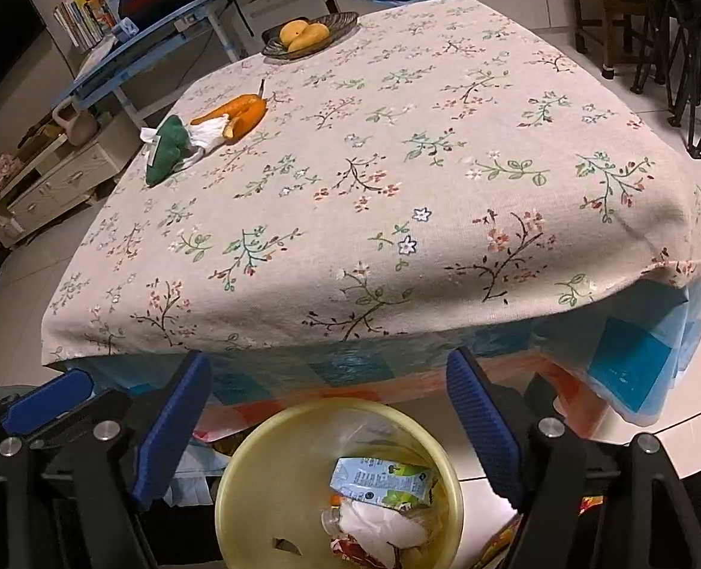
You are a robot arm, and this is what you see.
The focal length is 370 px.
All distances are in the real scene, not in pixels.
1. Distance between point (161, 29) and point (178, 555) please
approximately 1.301 m
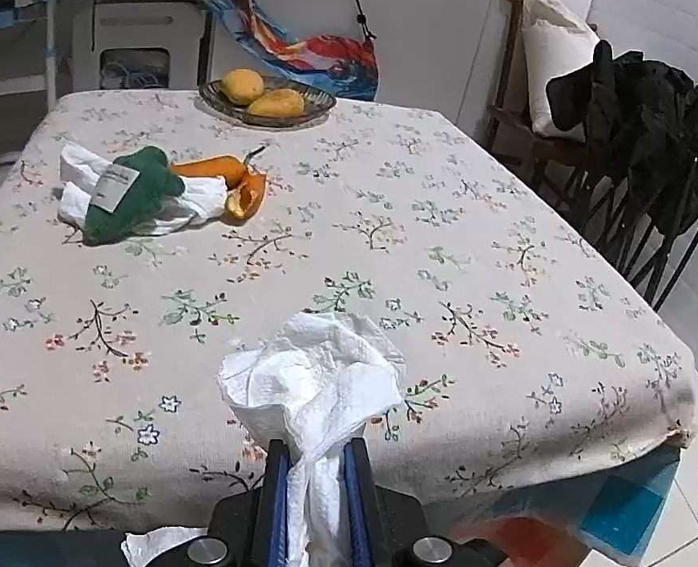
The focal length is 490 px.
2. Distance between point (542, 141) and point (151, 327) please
approximately 1.318 m
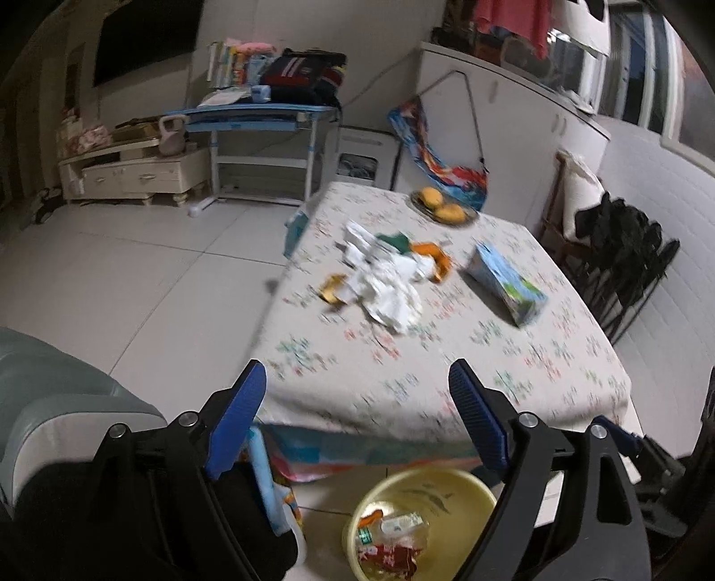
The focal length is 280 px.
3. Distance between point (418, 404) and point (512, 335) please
approximately 0.162 m
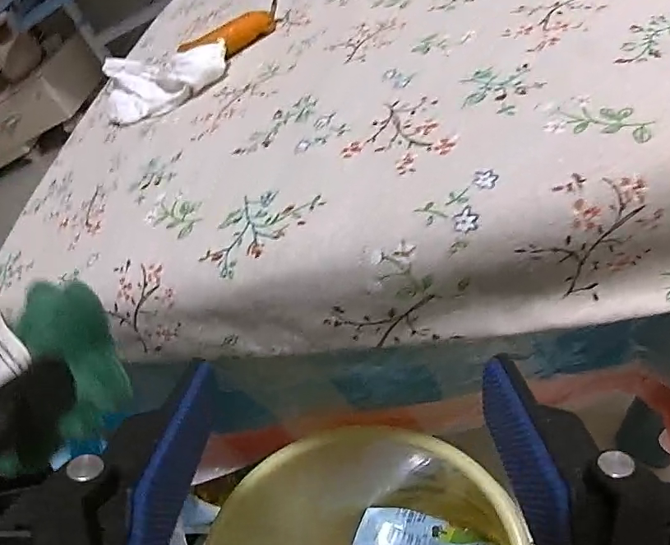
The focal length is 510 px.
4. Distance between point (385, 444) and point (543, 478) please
approximately 0.264 m
